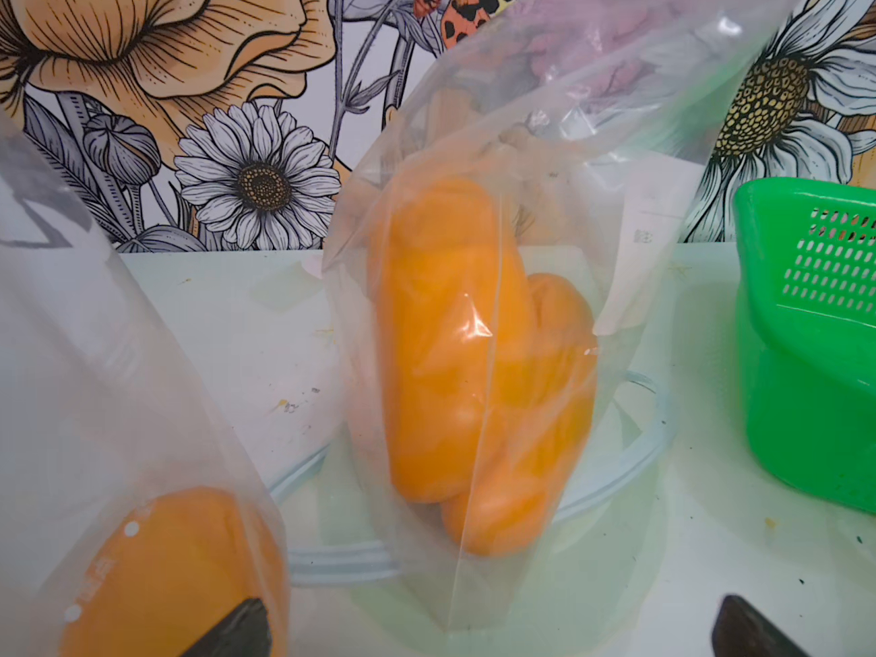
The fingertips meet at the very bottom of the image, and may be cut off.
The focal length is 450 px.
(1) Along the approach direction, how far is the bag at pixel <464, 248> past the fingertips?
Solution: about 102 millimeters
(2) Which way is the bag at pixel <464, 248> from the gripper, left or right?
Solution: left
